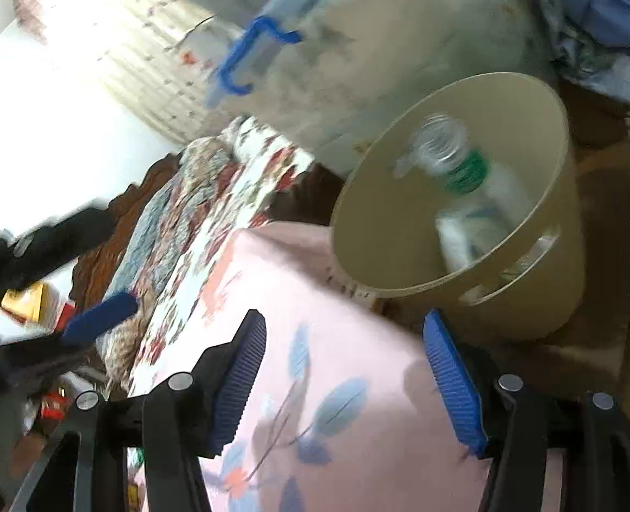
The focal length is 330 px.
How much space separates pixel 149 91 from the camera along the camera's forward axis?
1801 millimetres

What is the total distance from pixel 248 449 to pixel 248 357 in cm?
14.8

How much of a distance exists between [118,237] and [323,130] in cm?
218.9

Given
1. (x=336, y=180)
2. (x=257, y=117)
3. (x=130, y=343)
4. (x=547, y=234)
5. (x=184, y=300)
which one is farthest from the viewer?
(x=130, y=343)

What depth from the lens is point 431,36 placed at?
25.7 centimetres

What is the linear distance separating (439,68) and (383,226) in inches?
6.97

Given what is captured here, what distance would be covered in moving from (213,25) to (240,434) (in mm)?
521

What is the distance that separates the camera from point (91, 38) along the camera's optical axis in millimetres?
1456

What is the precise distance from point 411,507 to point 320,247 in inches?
19.42

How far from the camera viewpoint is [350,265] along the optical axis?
0.270 meters

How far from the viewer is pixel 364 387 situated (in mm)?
158

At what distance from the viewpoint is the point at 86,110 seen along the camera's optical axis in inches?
77.81

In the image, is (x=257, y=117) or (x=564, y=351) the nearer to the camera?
(x=564, y=351)

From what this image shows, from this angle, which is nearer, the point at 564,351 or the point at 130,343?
the point at 564,351

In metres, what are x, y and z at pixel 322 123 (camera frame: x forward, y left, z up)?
(0.457, -0.009, 0.191)

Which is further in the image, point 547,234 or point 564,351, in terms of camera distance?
point 564,351

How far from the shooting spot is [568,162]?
0.465ft

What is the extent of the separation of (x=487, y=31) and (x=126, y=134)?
2.630 m

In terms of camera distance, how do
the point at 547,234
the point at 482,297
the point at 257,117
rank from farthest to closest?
the point at 257,117
the point at 482,297
the point at 547,234

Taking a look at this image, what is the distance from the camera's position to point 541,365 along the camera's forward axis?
0.270 meters

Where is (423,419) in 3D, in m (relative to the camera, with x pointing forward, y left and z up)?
(0.122, -0.043, -0.069)

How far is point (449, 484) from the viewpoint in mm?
97

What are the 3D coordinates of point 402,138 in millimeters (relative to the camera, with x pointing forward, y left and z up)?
(323, -89, 121)
